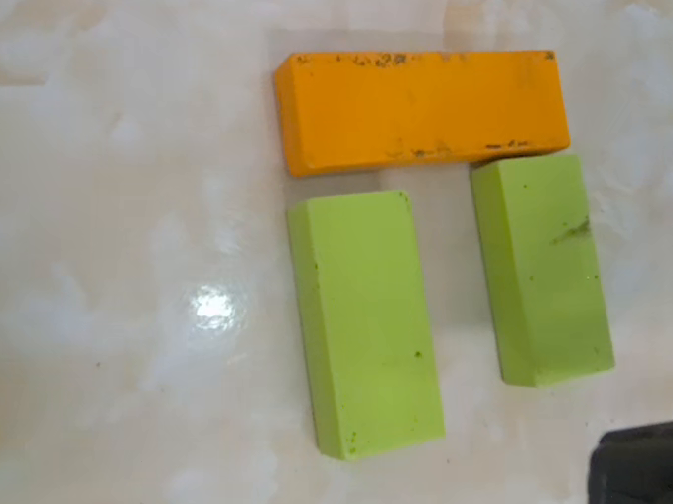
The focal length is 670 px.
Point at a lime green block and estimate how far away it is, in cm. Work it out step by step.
Position in the image: (350, 237)
Edges: (303, 333), (427, 316)
Size in the image = √((427 − 303)² + (333 − 316)²) = 125 px
Actual size ≈ 3.2 cm
Depth = focal length × actual size ÷ size in the image = 670 × 3.2 ÷ 125 = 17.2 cm
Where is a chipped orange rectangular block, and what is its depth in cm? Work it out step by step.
Position in the image: (370, 109)
Edges: (417, 53), (426, 161)
Size in the image = √((426 − 417)² + (161 − 53)²) = 108 px
Actual size ≈ 2.8 cm
Depth = focal length × actual size ÷ size in the image = 670 × 2.8 ÷ 108 = 17.4 cm
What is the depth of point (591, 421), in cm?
20.5
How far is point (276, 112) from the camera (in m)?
0.179
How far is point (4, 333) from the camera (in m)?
0.148
